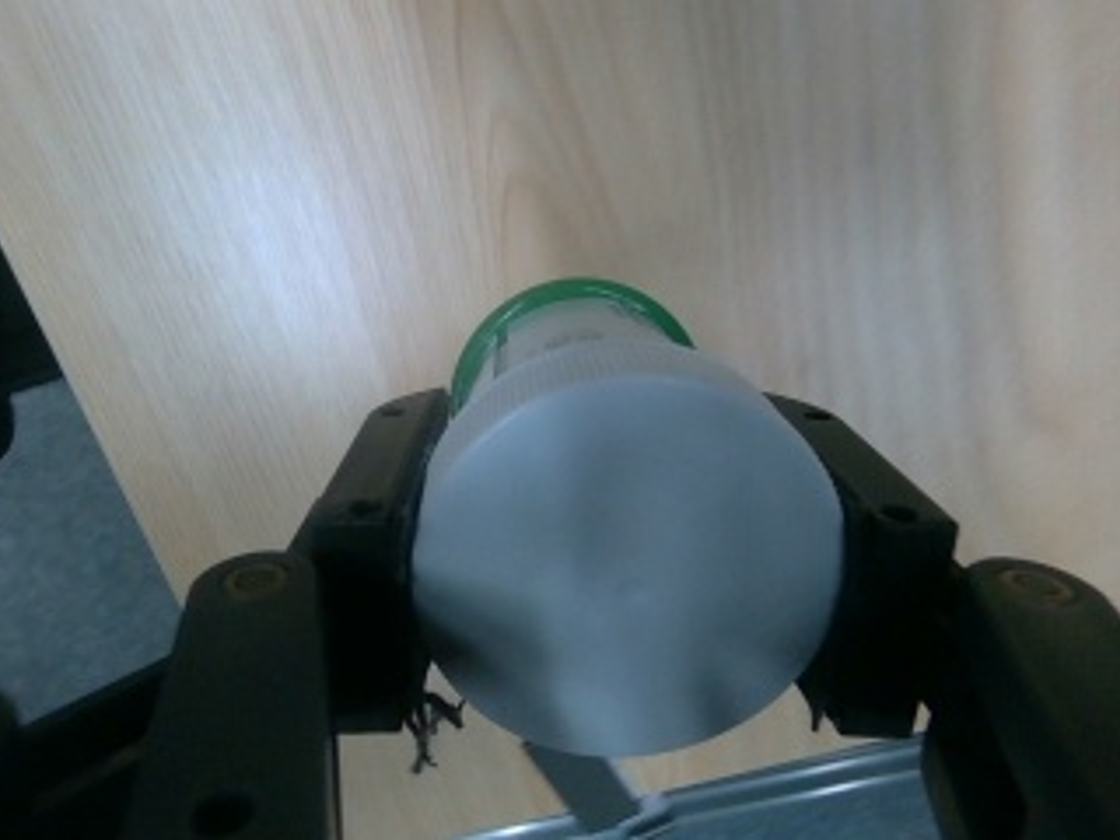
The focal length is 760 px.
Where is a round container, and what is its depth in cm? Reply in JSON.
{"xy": [628, 568], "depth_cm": 7.6}
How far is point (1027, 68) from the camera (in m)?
0.175
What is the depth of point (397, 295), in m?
0.189
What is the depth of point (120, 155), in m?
0.176
